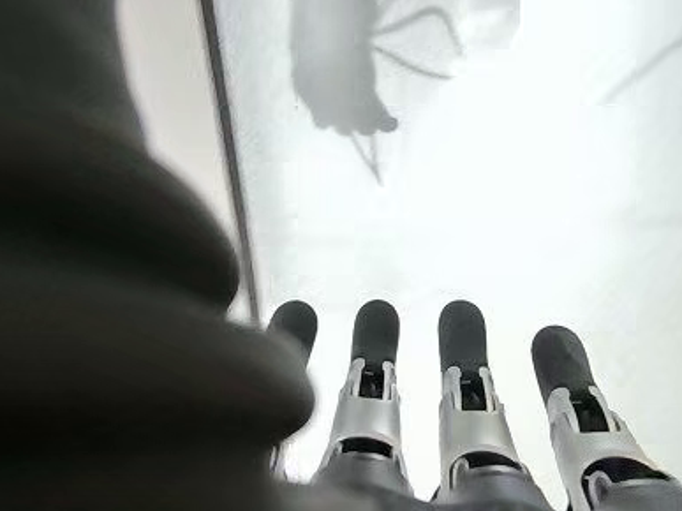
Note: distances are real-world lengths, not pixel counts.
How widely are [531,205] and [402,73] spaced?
17.9 centimetres

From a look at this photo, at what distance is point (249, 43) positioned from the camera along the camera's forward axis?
535 millimetres

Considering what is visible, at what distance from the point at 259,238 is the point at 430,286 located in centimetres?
19.2

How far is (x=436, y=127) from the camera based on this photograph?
52.3cm

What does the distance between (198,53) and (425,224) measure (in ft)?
0.853

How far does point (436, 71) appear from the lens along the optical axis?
1.681 ft

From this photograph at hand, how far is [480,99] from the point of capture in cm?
51.0

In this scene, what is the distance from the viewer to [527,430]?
57.1 centimetres

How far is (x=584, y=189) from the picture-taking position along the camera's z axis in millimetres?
507

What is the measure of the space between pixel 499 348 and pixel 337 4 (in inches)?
14.94

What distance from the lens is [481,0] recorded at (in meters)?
0.492

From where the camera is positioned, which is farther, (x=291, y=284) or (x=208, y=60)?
(x=291, y=284)

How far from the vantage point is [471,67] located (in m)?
0.506

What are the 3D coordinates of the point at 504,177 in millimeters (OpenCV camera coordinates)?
(162, -77, 520)

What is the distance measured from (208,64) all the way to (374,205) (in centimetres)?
20.0

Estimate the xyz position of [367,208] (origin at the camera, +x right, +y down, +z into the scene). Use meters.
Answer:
(0.028, -0.048, 0.552)

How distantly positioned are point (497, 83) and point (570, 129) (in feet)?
0.265

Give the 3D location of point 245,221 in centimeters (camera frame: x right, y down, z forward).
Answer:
(-10.1, -3.5, 57.1)

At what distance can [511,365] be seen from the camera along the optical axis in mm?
558
